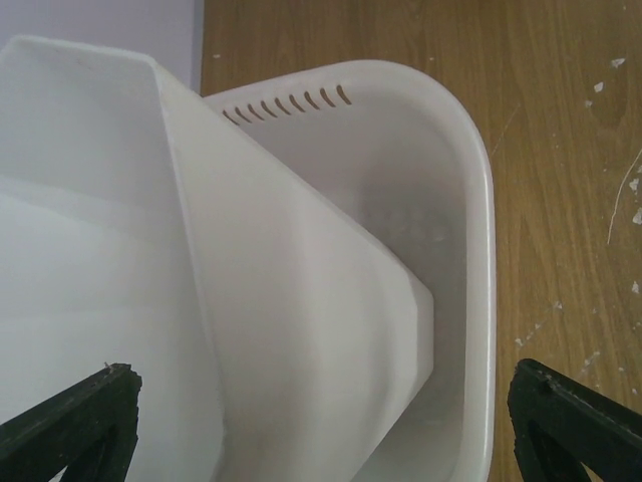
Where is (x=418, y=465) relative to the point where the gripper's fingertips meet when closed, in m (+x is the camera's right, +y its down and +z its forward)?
(0.082, 0.149, 0.230)

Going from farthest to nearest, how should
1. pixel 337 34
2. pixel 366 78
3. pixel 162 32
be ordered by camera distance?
1. pixel 162 32
2. pixel 337 34
3. pixel 366 78

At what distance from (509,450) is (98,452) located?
30.7cm

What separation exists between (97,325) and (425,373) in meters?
0.229

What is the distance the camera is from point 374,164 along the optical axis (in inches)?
13.06

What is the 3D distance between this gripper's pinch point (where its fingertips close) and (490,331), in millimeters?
122

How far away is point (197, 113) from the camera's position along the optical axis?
0.330 ft

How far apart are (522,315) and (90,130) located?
308mm

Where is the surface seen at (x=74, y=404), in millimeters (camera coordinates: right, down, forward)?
(-45, 29, 72)

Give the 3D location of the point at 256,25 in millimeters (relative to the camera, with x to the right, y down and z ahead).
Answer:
(-80, -276, 491)

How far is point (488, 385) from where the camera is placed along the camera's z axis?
0.598 feet

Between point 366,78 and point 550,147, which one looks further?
point 550,147

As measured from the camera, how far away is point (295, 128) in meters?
0.288

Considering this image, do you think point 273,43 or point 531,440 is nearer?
point 531,440

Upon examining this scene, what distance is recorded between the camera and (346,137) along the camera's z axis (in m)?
0.289

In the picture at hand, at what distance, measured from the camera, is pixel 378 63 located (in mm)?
227

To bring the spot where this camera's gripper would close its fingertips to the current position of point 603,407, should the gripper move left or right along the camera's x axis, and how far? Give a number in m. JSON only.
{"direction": "right", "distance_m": 0.048}

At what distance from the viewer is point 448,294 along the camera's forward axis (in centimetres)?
33.2

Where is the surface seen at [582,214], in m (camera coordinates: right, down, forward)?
(0.197, -0.023, 0.292)

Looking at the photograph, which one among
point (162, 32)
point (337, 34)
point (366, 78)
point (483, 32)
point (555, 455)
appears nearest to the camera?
point (555, 455)

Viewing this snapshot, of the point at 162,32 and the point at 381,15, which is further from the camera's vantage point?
the point at 162,32

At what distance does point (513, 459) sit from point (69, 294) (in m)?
0.328

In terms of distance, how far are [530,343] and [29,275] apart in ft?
1.105

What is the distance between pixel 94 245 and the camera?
23.4 centimetres

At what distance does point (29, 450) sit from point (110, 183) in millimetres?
175

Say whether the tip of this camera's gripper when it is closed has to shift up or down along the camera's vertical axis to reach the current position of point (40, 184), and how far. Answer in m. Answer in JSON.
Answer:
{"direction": "up", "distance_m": 0.066}

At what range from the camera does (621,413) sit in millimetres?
65
